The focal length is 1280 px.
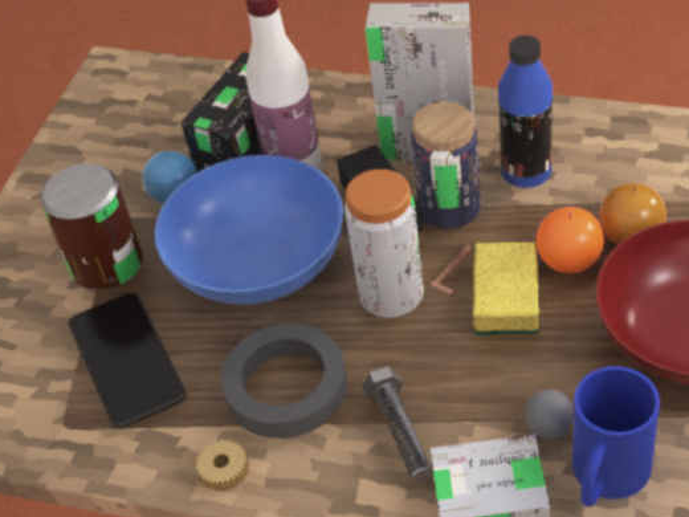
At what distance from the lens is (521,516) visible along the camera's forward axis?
1038 millimetres

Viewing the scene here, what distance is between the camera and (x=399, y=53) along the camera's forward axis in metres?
1.258

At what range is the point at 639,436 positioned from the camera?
3.273 feet

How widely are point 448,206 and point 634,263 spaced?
0.628 feet

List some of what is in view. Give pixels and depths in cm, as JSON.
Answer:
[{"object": "ball", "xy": [549, 414], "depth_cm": 107.8}, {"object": "box", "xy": [489, 487], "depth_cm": 104.9}, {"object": "hex key", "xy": [447, 272], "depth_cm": 124.5}]

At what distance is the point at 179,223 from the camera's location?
129.3cm

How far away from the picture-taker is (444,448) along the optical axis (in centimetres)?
108.0

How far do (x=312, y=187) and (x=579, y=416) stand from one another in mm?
415

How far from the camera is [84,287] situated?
128.8cm

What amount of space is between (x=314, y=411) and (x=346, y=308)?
0.141 m

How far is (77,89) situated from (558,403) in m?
0.727

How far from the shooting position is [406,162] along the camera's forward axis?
1.365m

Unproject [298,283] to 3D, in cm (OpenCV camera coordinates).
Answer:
(-4.3, 2.3, 120.2)

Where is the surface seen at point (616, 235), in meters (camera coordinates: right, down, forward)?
(0.262, -0.022, 1.217)

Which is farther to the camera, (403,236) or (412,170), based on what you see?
(412,170)

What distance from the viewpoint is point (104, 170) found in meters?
1.243
